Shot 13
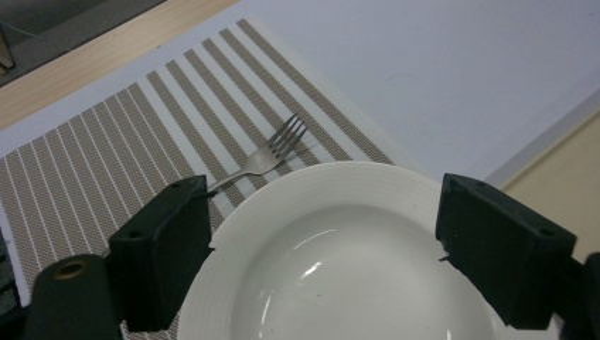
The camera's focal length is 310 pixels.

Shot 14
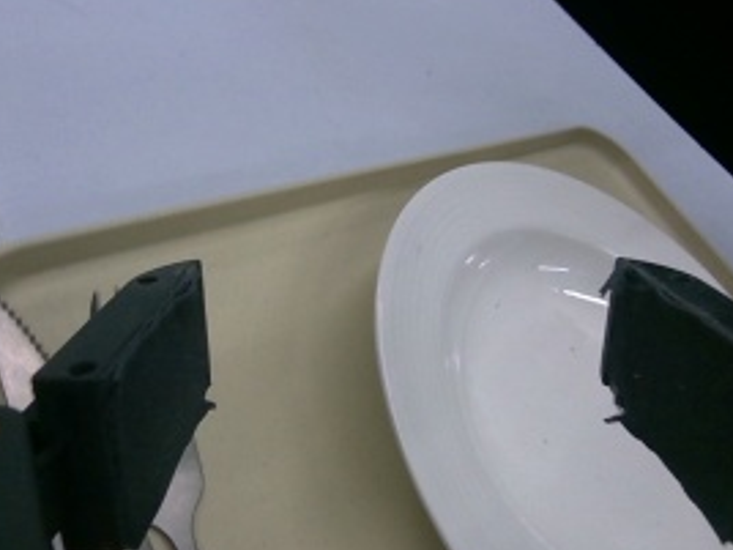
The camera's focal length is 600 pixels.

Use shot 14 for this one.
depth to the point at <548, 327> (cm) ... 25.6
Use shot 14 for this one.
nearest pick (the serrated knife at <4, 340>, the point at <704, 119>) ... serrated knife at <4, 340>
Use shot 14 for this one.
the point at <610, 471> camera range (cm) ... 22.7
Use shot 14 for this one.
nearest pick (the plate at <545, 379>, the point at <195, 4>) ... plate at <545, 379>
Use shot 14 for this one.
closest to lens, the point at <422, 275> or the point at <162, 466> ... point at <162, 466>
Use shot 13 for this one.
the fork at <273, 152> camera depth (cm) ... 27.1
